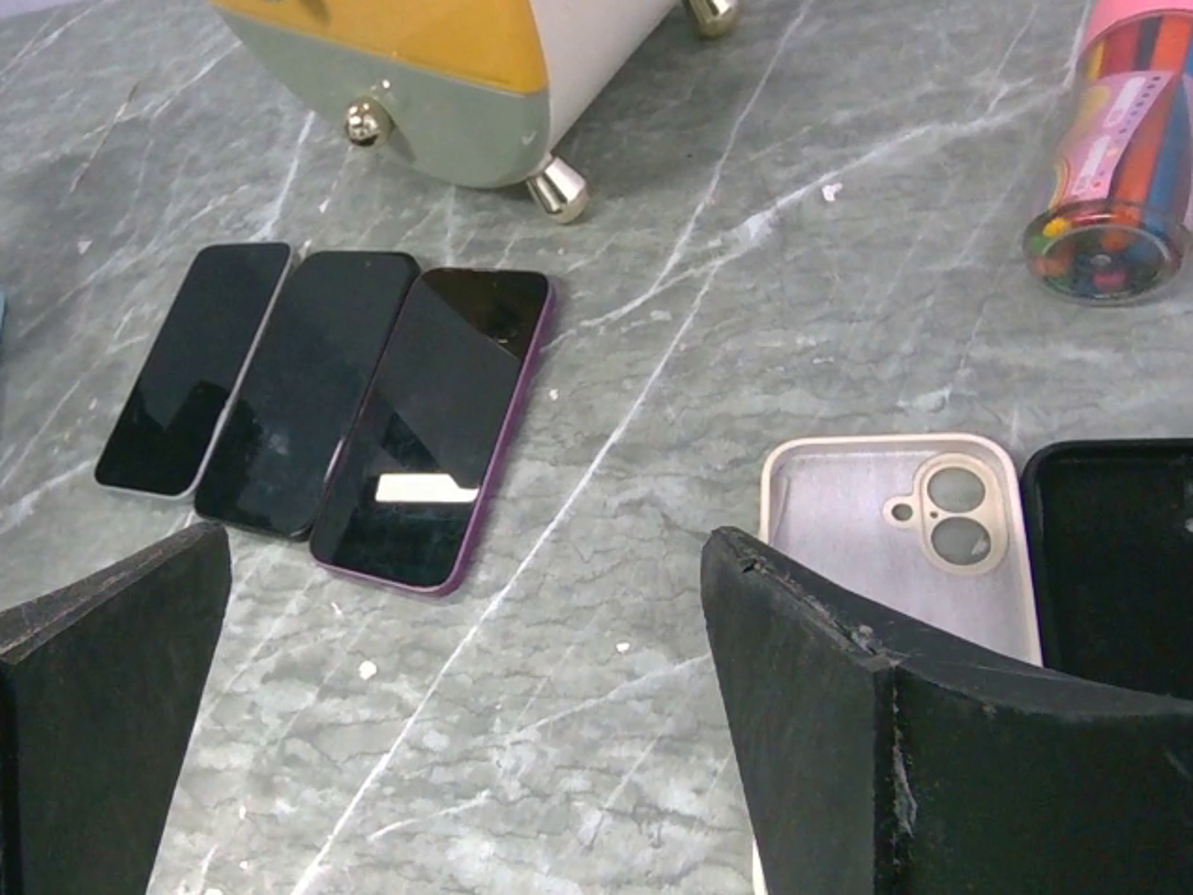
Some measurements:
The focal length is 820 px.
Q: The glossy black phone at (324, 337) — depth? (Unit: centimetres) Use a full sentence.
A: The range from the camera to the glossy black phone at (324, 337) is 38.3 centimeters.
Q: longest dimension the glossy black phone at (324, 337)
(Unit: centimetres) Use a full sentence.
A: The longest measurement of the glossy black phone at (324, 337) is around 14.5 centimeters.
